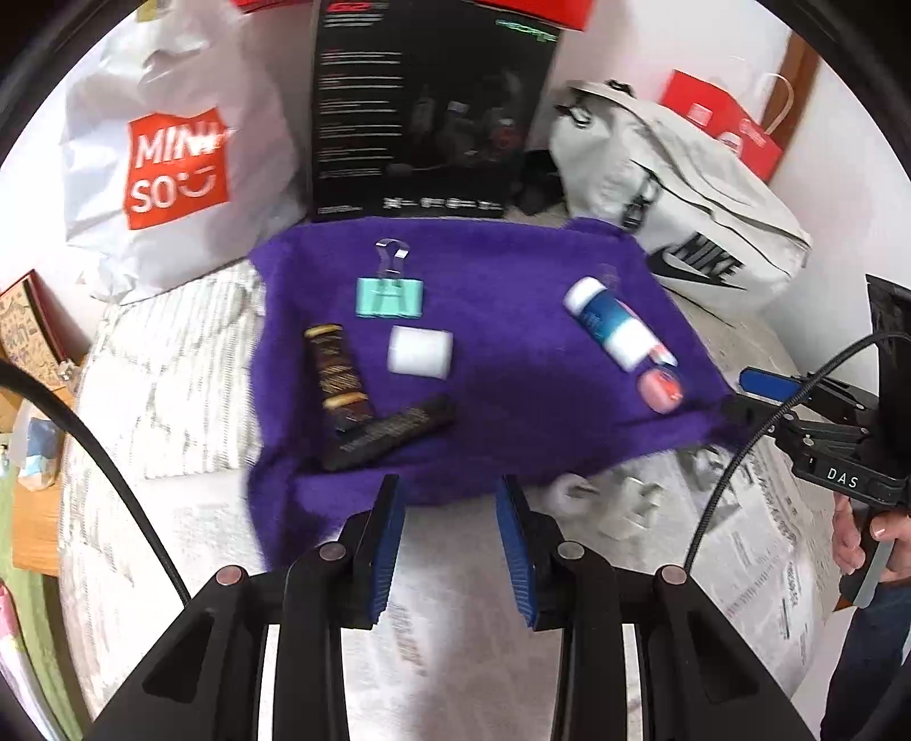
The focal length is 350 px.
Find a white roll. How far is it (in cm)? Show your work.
Location: (422, 352)
Endpoints: (388, 348), (452, 356)
Apparent size = √((452 - 388)² + (356 - 348)²) = 64 px
Actual size ≈ 3.7 cm
Depth = focal length · actual size / apparent size = 350 · 3.7 / 64 = 20.2 cm
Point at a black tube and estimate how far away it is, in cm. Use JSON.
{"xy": [393, 434], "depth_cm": 18.0}
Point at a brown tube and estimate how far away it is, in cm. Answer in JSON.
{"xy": [336, 371], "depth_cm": 19.8}
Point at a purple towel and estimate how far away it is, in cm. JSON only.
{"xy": [513, 411], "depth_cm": 21.5}
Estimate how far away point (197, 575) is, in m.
0.131
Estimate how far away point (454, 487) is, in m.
0.162
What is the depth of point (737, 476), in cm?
22.2
